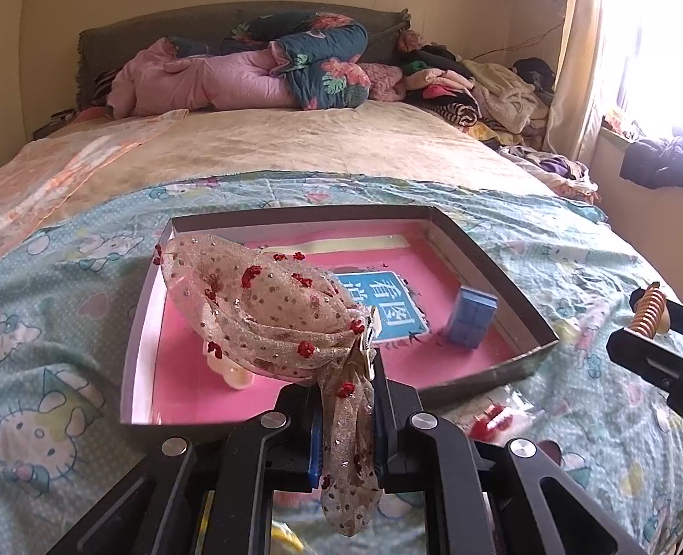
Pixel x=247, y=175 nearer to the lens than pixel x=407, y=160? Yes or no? Yes
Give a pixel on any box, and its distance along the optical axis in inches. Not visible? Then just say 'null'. x=499, y=285, 10.8in
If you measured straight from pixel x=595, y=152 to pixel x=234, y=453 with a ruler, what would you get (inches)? 85.3in
